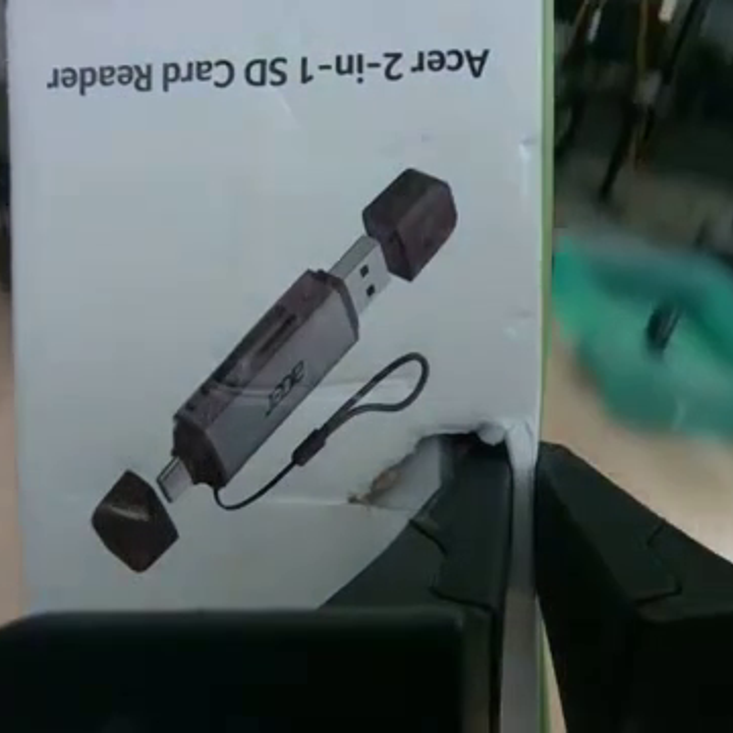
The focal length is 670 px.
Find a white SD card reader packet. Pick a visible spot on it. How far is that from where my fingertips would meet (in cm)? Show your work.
Where the fingertips would meet: at (530, 473), depth ≈ 10.9 cm
White SD card reader packet: at (277, 155), depth ≈ 10.1 cm
Forward = object depth - fingertip depth = 10.1 - 10.9 = -0.8 cm
Right of the fingertips ≈ -3.9 cm
Down from the fingertips ≈ -5.0 cm
Distance = sqrt(forward^2 + right^2 + down^2) = sqrt((-0.8)^2 + (-3.9)^2 + (-5.0)^2) = 6.4 cm
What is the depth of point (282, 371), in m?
0.103
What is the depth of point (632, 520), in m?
0.078
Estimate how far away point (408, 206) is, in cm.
10.1
